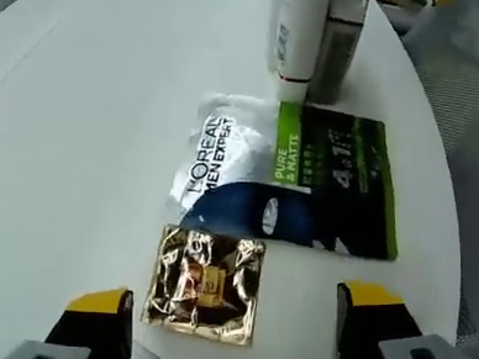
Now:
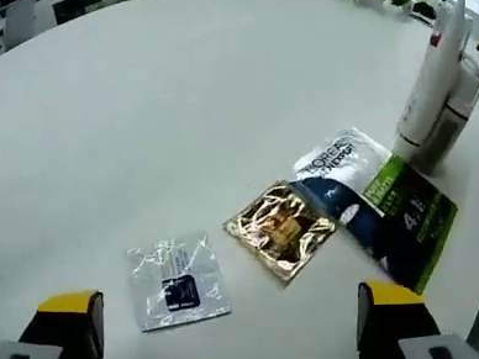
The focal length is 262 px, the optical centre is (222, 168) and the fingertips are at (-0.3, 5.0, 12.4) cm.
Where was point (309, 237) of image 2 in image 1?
[241, 274]
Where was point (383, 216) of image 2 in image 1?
[310, 192]
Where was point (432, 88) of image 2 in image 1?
[309, 5]
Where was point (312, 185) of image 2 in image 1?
[208, 208]
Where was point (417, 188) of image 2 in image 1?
[330, 128]
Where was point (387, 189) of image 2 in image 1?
[297, 154]
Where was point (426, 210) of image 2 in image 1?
[353, 149]
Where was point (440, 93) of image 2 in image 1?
[320, 8]
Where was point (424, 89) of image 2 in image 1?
[297, 11]
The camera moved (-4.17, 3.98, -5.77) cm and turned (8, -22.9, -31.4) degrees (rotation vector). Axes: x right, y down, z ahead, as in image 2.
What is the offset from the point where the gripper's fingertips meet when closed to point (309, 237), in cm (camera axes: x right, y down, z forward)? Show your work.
Same point in image 1: (241, 274)
Lens distortion: small
Corrected for the turn = (241, 274) rotated by (-8, 22.9, 31.4) degrees = (274, 351)
Parallax in y = 351 - 237 = 114 px
Pixels from centre = 351 - 168 = 183 px
Depth = (focal length * move down - pixels from centre * move ahead) / parallax = (262 * 3.98 - 183 * (-5.77)) / 114 = (1042.76 - (-1055.91)) / 114 = 2098.67 / 114 = 18.4 cm
Right of the camera ≈ 6.5 cm
Down from the camera ≈ 5.1 cm
Offset = (right, down, depth) - fingertips = (6.5, 5.1, 18.4) - (-0.3, 5.0, 12.4) = (6.8, 0.1, 6.0) cm
Would the fingertips close on that exact spot? no
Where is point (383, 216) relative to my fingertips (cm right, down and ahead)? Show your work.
Same point in image 1: (310, 192)
Lens distortion: large, but it has little effect on this depth
Corrected for the turn = (310, 192) rotated by (-8, 22.9, 31.4) degrees = (406, 327)
Parallax in y = 327 - 216 = 111 px
Pixels from centre = 327 - 168 = 159 px
Depth = (focal length * move down - pixels from centre * move ahead) / parallax = (262 * 3.98 - 159 * (-5.77)) / 111 = (1042.76 - (-917.43)) / 111 = 1960.19 / 111 = 17.7 cm
Right of the camera ≈ 12.8 cm
Down from the camera ≈ 3.8 cm
Offset = (right, down, depth) - fingertips = (12.8, 3.8, 17.7) - (-0.3, 5.0, 12.4) = (13.1, -1.2, 5.3) cm
Would the fingertips close on that exact spot? no
